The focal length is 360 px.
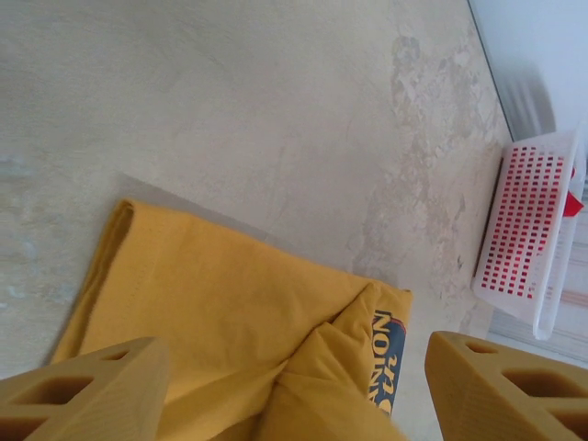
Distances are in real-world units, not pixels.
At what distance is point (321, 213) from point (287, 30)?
0.416 ft

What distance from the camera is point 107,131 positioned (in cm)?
15.4

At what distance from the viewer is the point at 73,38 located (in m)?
0.140

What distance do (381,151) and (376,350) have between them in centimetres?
17.8

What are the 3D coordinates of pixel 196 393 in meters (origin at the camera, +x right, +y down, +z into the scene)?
(-0.053, 0.099, 0.200)

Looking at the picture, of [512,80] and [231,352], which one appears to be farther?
[512,80]

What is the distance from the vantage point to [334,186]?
0.281 m

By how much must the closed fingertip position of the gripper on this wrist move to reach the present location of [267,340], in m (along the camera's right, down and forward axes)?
(-0.016, 0.047, 0.145)

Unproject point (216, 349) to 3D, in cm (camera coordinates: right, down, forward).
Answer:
(-4.3, 7.6, 20.8)

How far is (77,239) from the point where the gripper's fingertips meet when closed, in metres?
0.111

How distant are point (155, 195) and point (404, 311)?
27.5 cm

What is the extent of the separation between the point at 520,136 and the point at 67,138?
0.912 metres

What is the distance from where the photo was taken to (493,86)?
54.4cm

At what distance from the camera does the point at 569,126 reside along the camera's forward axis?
721 millimetres

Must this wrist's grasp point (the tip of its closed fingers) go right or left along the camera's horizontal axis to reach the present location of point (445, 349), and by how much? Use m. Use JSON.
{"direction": "right", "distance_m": 0.035}

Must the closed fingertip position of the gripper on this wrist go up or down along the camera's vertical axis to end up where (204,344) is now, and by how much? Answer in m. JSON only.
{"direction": "down", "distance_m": 0.037}

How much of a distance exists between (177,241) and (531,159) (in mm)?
618

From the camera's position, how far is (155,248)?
0.169 meters

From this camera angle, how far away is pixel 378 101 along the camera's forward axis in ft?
1.014

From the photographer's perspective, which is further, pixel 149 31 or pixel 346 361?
pixel 346 361

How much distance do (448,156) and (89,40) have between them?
414 mm

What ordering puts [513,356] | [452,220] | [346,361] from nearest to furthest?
[513,356] < [346,361] < [452,220]

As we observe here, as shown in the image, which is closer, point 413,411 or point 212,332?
point 212,332

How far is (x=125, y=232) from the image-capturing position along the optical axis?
15.8 centimetres

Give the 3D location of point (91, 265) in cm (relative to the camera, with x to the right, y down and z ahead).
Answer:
(-8.7, 2.1, 15.6)

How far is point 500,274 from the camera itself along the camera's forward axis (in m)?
0.566

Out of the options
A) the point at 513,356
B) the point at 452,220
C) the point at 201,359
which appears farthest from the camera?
the point at 452,220
